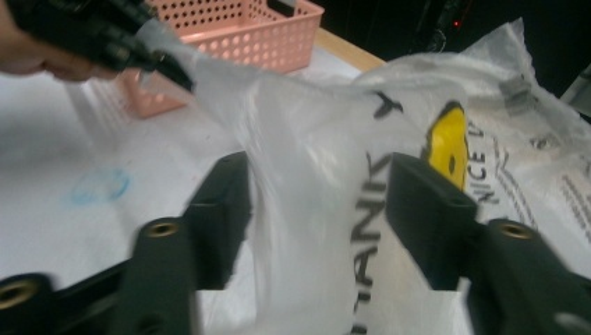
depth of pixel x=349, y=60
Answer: 53.8 centimetres
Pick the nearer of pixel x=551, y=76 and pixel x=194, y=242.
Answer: pixel x=194, y=242
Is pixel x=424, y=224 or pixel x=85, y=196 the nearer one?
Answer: pixel x=424, y=224
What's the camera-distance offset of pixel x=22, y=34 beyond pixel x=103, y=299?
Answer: 13.4 centimetres
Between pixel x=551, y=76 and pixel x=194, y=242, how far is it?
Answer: 176.1 centimetres
